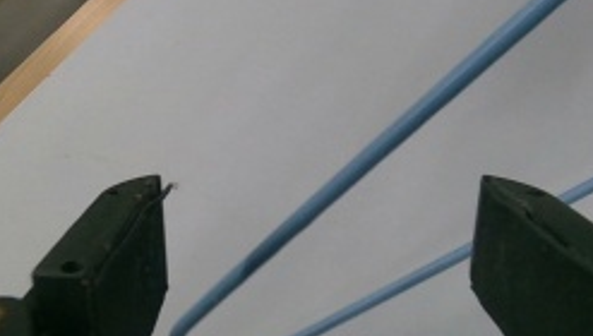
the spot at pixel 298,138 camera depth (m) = 0.282
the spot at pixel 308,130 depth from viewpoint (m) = 0.283
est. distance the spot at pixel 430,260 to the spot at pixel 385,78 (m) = 0.113
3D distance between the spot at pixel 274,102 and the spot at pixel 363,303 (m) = 0.137
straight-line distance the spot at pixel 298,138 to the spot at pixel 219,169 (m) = 0.047
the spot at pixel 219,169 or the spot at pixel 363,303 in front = spot at pixel 363,303
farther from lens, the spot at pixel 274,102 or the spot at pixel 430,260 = spot at pixel 274,102
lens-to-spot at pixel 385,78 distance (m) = 0.289
